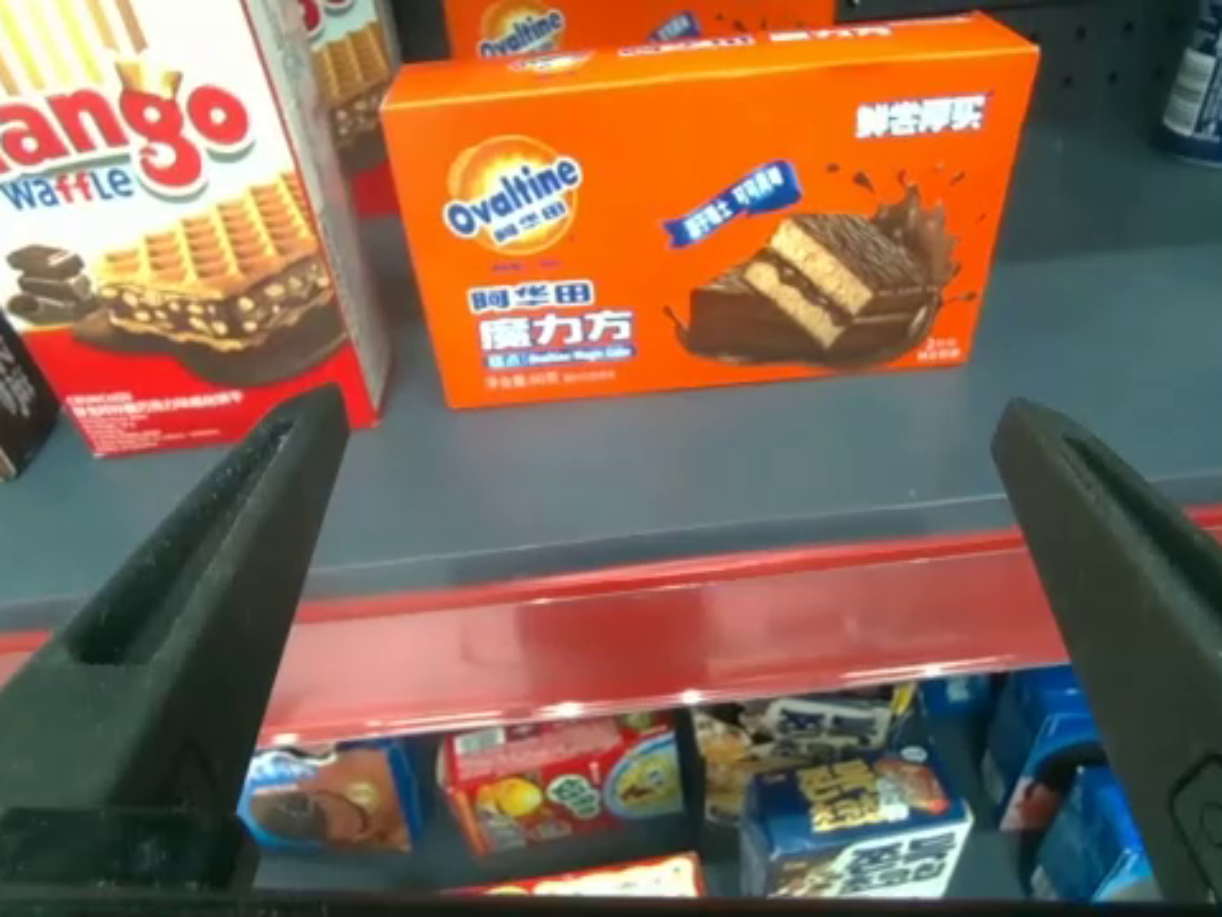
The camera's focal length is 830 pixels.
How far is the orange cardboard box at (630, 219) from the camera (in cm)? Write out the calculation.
Real size ≈ 16.9 cm
Opposite edges: (411, 239), (1005, 186)
Size in the image = √((1005 − 411)² + (239 − 186)²) = 596 px
Depth = focal length × real size / size in the image = 830 × 16.9 / 596 = 23.5 cm
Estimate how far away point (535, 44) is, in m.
0.367
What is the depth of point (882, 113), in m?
0.219
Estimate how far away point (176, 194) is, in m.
0.215
